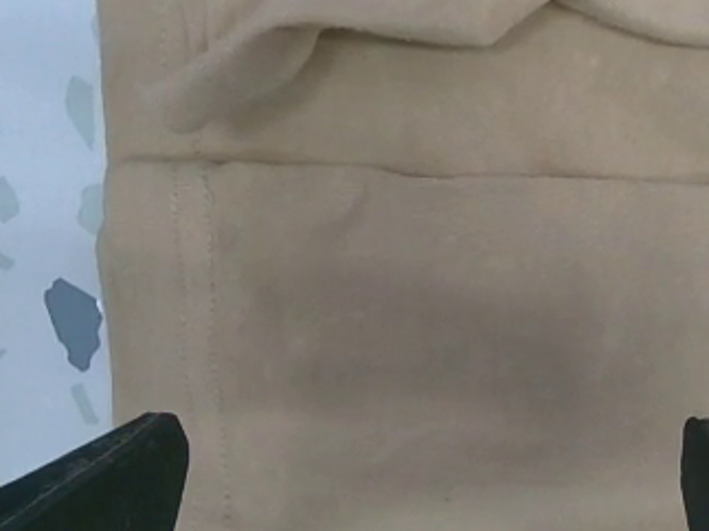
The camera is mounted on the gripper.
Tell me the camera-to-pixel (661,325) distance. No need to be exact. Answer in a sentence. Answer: The z-distance from the camera to pixel (661,325) is 7 in.
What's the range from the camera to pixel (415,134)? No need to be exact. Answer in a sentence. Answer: The distance between the lens and pixel (415,134) is 7 in.
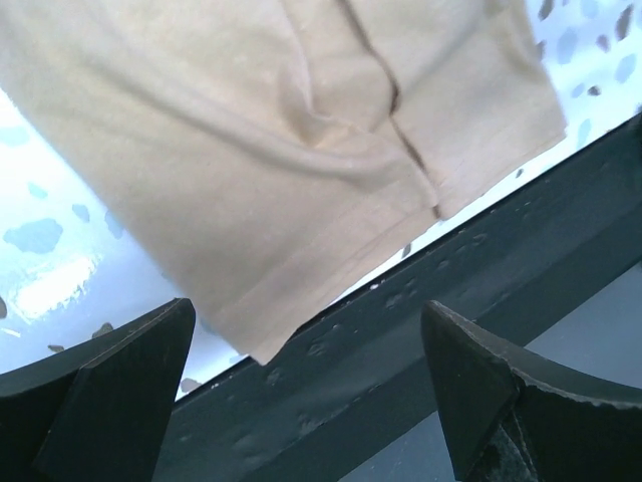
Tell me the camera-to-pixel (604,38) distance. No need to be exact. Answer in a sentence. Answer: The z-distance from the camera to pixel (604,38) is 10 in.
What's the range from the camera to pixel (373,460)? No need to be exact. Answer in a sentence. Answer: The distance between the lens and pixel (373,460) is 10 in.
